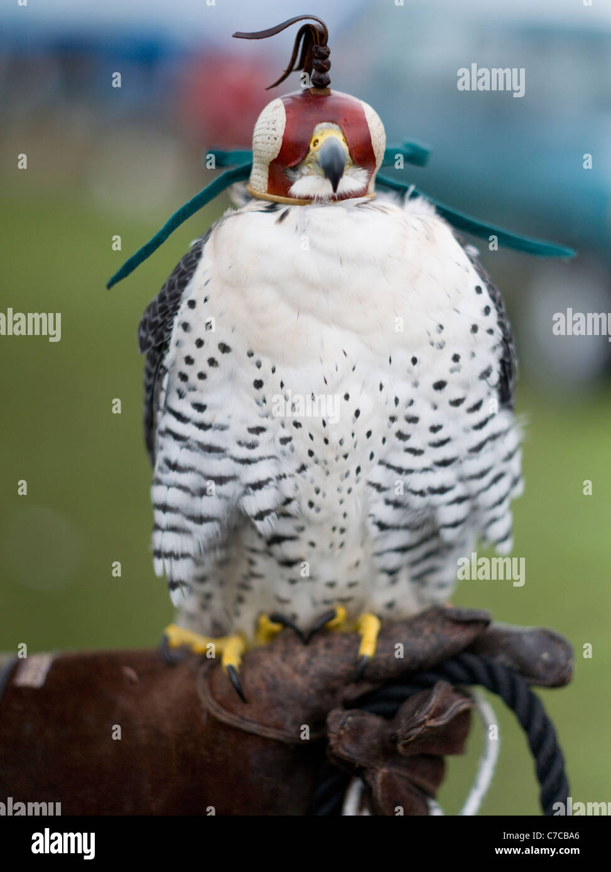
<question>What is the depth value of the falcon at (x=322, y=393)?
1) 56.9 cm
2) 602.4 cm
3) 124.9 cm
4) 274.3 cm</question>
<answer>1</answer>
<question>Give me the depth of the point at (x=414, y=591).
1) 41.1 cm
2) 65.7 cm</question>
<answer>2</answer>
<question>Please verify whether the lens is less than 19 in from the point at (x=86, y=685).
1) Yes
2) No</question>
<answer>2</answer>
